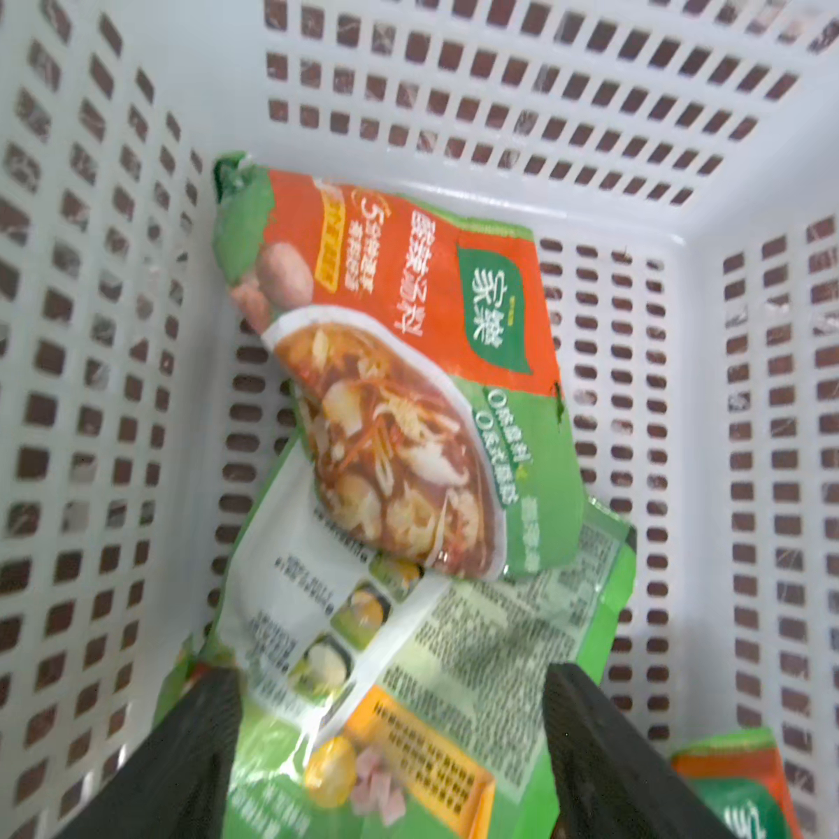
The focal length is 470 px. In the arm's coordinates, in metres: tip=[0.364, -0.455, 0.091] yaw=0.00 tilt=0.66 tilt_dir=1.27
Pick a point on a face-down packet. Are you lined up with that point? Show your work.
Face-down packet: at (373, 653)
Going straight down, the gripper lands at: (357, 627)
Offset right in the image: about 0.006 m
Offset up in the image: about -0.008 m
Image right, in the arm's axes = (cos(yaw), sin(yaw)) = (cos(0.00), sin(0.00)) = (1.000, 0.000)
Image up, in the arm's axes = (-sin(yaw), cos(yaw)) = (0.000, 1.000)
Move = offset right * image right + offset up * image up = 0.006 * (1.000, 0.000) + (-0.008) * (0.000, 1.000) = (0.006, -0.008) m
Goal = tip + move = (0.364, -0.455) + (0.006, -0.008) = (0.370, -0.463) m
Distance to move = sqrt(0.006^2 + (-0.008)^2) = 0.010 m
Lined up (within 0.02 m)? 0.010 < 0.02, so yes
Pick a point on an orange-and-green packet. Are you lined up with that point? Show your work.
Orange-and-green packet: at (396, 378)
Going straight down, the gripper lands at: (357, 627)
Offset right in the image: about 0.011 m
Offset up in the image: about 0.069 m
Image right, in the arm's axes = (cos(yaw), sin(yaw)) = (cos(0.00), sin(0.00)) = (1.000, 0.000)
Image up, in the arm's axes = (-sin(yaw), cos(yaw)) = (0.000, 1.000)
Move = offset right * image right + offset up * image up = 0.011 * (1.000, 0.000) + 0.069 * (0.000, 1.000) = (0.011, 0.069) m
Goal = tip + move = (0.364, -0.455) + (0.011, 0.069) = (0.375, -0.386) m
Distance to move = sqrt(0.011^2 + 0.069^2) = 0.070 m
Lined up (within 0.02 m)? 0.070 >= 0.02, so no
